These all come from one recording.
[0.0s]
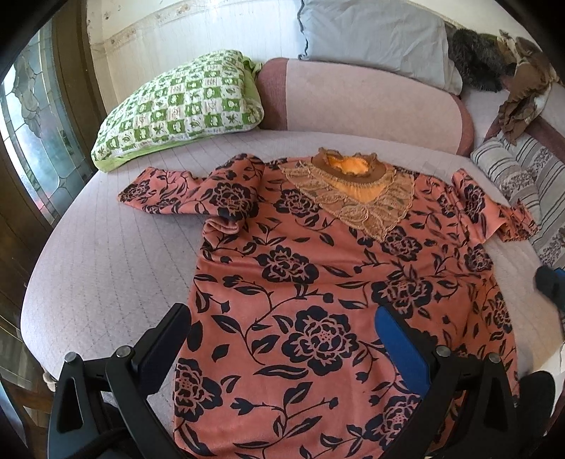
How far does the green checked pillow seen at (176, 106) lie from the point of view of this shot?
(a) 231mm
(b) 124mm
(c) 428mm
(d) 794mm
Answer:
c
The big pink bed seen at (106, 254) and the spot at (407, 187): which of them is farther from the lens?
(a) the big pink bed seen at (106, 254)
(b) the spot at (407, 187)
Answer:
b
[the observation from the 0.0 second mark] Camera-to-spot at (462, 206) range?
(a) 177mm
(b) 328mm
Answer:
b
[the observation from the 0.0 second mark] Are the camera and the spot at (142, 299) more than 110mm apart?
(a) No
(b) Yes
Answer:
b
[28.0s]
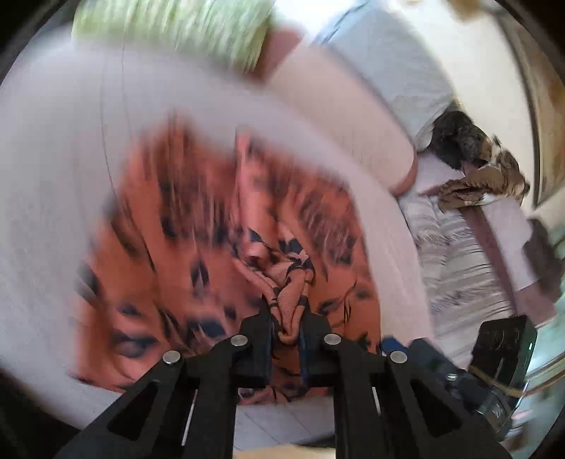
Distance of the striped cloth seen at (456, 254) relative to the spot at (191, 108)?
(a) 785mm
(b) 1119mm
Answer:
a
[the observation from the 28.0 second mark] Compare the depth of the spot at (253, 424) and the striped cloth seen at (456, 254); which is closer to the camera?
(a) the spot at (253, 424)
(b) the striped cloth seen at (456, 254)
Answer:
a
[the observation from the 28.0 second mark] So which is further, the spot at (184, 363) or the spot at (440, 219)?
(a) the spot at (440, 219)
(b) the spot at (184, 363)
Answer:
a
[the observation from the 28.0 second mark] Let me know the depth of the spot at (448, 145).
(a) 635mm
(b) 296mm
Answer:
a
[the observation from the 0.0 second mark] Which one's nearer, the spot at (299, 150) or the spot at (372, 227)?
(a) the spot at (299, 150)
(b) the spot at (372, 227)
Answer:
b
